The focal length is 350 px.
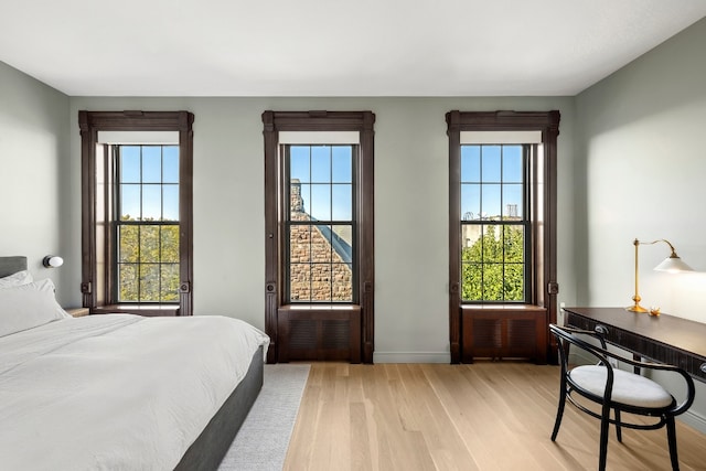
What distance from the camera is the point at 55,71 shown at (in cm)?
328

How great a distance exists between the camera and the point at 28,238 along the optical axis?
336cm

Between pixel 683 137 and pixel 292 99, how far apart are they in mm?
3436

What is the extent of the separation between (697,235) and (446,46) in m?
2.32

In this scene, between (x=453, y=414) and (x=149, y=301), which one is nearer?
(x=453, y=414)

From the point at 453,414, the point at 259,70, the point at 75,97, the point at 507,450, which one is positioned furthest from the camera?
the point at 75,97

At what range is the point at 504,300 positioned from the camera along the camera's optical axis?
4.05 meters

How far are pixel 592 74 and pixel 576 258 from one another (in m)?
1.86

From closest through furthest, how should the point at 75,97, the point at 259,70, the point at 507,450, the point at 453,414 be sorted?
the point at 507,450, the point at 453,414, the point at 259,70, the point at 75,97

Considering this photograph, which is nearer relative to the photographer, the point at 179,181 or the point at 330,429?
the point at 330,429

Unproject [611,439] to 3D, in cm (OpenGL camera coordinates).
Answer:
(177, -139, -243)

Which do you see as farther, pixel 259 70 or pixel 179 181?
pixel 179 181

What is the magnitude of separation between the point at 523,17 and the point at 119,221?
14.3ft

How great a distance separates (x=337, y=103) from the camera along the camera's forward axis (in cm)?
387

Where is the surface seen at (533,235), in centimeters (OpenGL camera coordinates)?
(203, 0, -400)

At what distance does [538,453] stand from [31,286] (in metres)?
3.91

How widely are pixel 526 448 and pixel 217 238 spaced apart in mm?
3323

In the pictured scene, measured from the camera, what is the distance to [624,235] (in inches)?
127

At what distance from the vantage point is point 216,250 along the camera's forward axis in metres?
3.87

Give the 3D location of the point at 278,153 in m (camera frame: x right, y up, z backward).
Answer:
(-0.82, 0.90, -3.90)

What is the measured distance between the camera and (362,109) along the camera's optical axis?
12.7 feet

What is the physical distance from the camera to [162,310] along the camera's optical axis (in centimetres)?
384

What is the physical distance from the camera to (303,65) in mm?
3160
